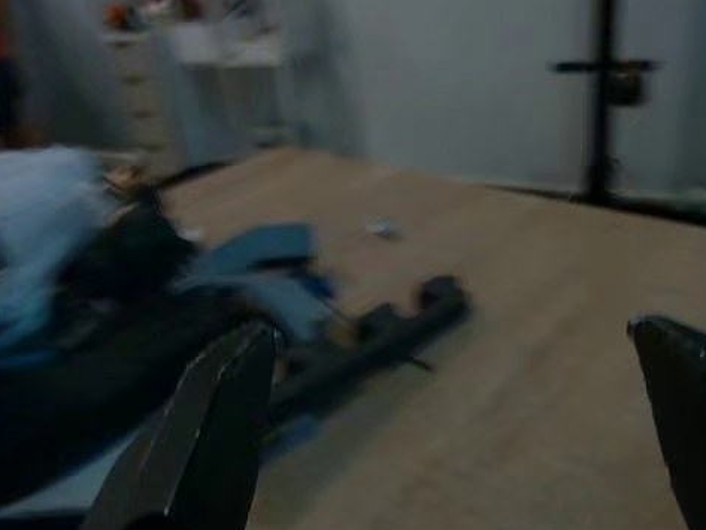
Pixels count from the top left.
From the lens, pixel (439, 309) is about 0.414m away.
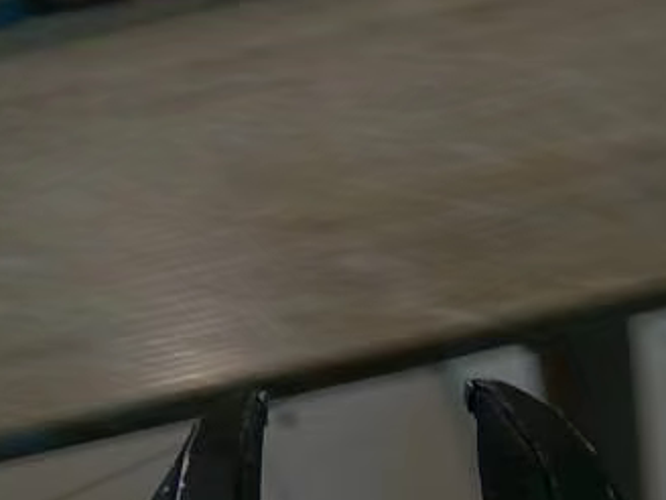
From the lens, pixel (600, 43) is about 0.258m away.
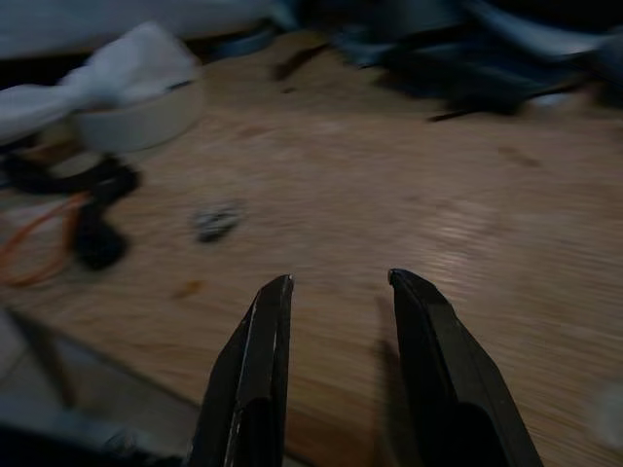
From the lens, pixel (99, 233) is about 0.157m away.
